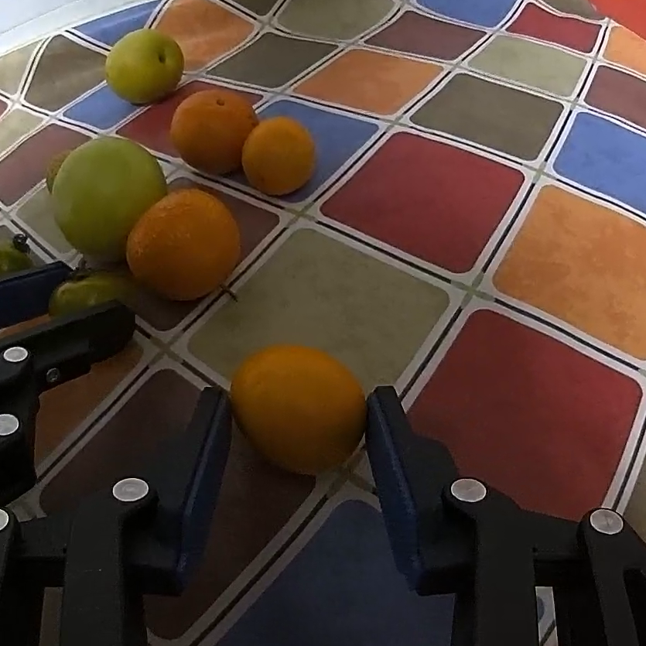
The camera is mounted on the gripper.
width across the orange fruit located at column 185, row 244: 3.6 centimetres
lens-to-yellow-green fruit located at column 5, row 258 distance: 17.5 centimetres
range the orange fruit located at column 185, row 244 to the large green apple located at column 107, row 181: 4.3 centimetres
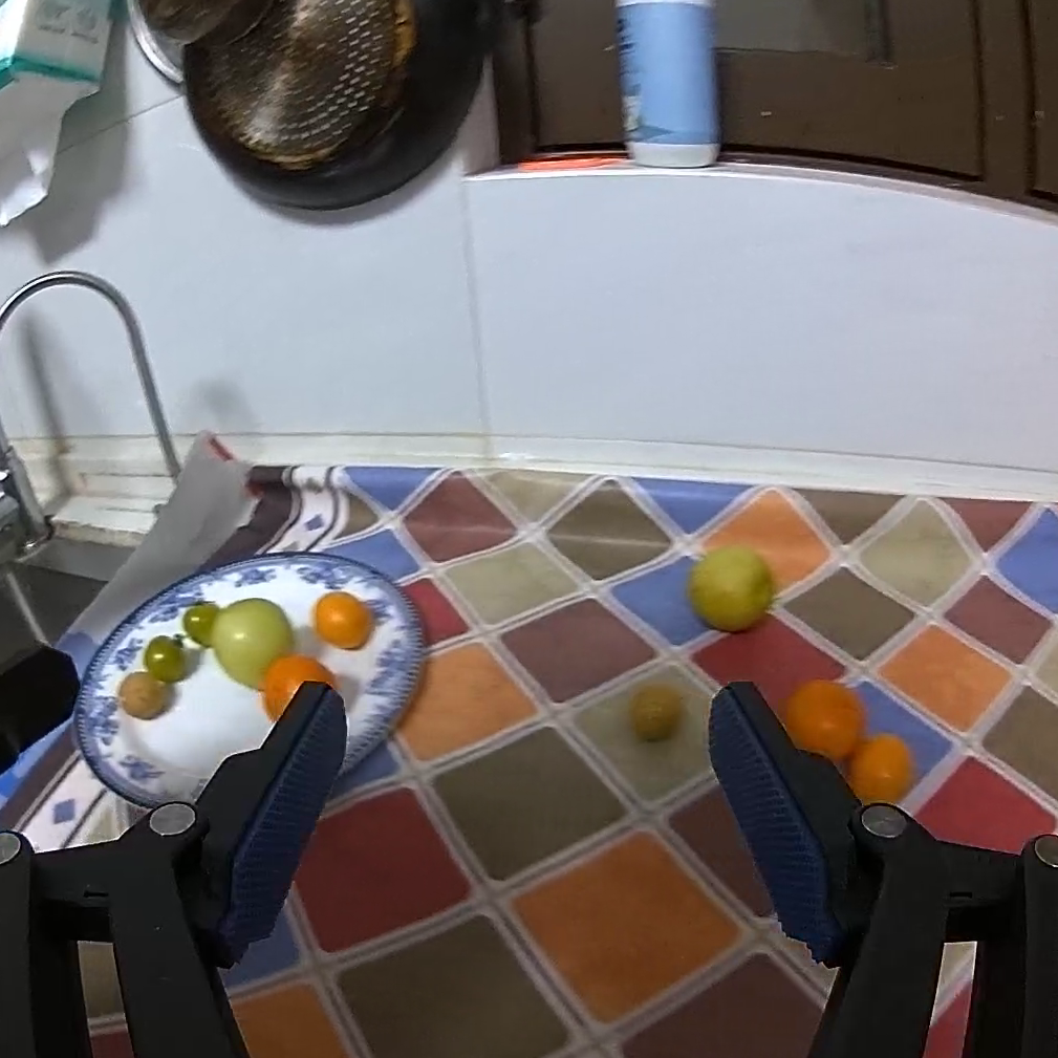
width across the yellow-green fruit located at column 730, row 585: 4.7 centimetres
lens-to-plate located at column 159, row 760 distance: 28.1 centimetres
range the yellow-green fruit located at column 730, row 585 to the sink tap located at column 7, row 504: 64.4 centimetres
